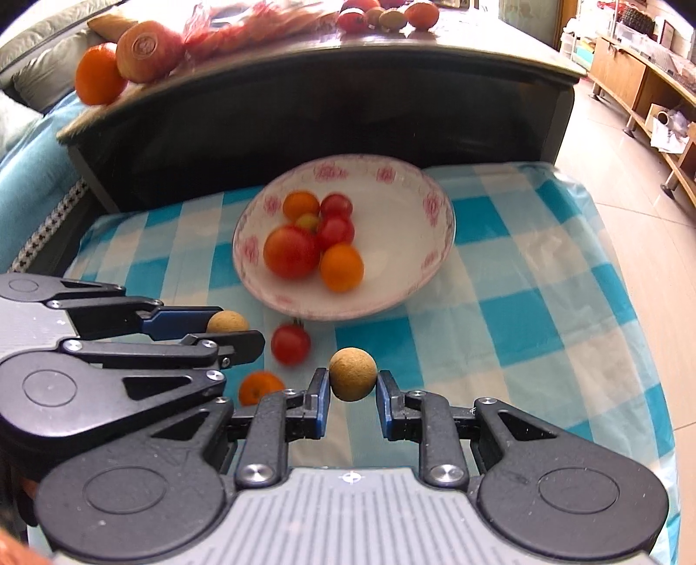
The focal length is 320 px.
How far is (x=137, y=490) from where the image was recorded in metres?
0.043

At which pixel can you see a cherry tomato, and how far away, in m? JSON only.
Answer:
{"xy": [290, 344], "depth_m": 0.212}

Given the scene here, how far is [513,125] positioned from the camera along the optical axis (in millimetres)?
261

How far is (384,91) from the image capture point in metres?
0.246

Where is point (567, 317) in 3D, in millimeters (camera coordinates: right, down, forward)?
(165, 12, 207)

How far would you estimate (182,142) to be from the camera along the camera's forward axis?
285 millimetres

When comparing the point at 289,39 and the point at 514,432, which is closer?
the point at 514,432

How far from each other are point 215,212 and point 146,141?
130 mm

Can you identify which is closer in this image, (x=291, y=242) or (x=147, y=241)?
(x=291, y=242)

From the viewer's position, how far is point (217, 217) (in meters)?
0.316

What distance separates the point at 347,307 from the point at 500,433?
16.6cm

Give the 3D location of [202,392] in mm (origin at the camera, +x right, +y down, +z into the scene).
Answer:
(-47, 29, 93)

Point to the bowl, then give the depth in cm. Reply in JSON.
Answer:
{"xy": [409, 244], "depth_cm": 25.5}

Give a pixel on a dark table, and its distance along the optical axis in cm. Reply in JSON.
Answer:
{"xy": [348, 96], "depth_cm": 25.2}

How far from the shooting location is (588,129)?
847mm

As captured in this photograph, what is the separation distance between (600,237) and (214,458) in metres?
0.334

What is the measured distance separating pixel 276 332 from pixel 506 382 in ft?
0.527

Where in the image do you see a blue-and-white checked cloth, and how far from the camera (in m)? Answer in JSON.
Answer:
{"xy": [544, 304], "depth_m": 0.218}

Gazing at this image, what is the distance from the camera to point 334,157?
0.292 metres

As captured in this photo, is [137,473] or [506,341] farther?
[506,341]

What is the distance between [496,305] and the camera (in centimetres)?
22.6
